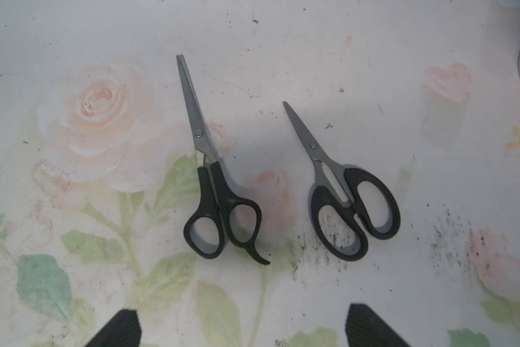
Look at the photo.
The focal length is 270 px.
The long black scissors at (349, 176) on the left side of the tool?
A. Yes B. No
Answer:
B.
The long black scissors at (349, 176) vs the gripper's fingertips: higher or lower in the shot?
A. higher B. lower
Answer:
A.
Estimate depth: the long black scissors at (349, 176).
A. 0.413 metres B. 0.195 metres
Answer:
B.
